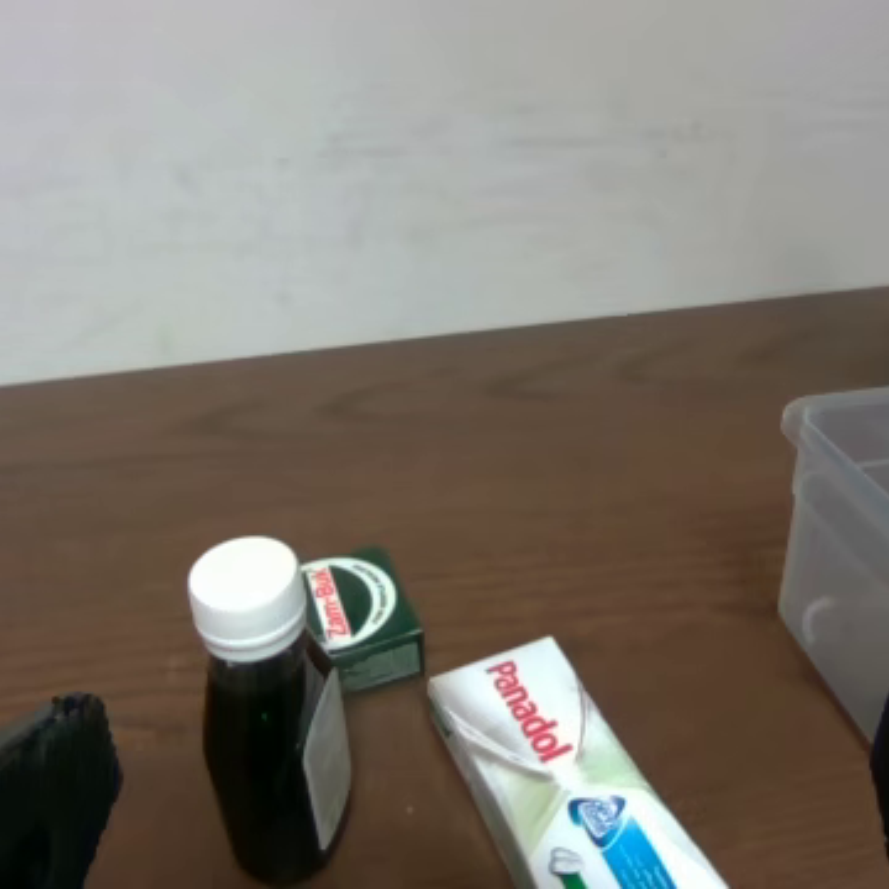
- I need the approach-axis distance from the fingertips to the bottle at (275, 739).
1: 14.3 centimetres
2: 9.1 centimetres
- 2
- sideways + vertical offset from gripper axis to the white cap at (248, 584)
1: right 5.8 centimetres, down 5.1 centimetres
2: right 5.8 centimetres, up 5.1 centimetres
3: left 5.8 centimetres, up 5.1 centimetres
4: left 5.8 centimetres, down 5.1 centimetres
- 4
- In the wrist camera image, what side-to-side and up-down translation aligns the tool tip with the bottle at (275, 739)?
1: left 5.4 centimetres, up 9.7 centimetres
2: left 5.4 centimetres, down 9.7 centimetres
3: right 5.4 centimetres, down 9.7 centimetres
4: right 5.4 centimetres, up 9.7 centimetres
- 2
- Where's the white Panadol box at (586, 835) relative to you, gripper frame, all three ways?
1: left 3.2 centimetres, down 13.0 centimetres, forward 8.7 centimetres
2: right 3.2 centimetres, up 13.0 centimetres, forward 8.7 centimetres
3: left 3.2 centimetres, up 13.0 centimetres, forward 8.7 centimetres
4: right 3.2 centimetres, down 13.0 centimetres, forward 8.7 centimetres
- 4
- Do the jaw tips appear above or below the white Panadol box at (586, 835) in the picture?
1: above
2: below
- 1
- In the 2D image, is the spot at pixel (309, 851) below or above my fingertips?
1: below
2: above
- 1
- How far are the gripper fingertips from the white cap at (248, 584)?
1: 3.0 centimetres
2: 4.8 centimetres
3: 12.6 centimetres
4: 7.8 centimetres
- 3
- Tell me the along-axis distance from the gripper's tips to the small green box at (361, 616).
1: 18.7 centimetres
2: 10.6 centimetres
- 1
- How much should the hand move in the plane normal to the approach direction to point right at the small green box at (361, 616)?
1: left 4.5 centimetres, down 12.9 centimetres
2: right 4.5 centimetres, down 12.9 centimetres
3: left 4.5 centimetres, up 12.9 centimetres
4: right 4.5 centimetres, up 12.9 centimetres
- 1
